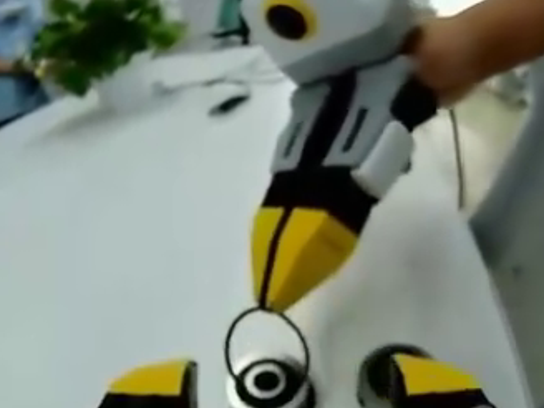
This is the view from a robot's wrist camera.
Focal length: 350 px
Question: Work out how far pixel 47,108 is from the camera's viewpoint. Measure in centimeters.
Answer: 102.5 cm.

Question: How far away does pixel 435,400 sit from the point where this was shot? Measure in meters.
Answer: 0.075 m.

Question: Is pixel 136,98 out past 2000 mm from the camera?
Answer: Nope.

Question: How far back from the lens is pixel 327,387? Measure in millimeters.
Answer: 168 mm.

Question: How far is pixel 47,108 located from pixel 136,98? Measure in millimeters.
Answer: 564 mm.

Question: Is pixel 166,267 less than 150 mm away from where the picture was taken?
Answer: Nope.

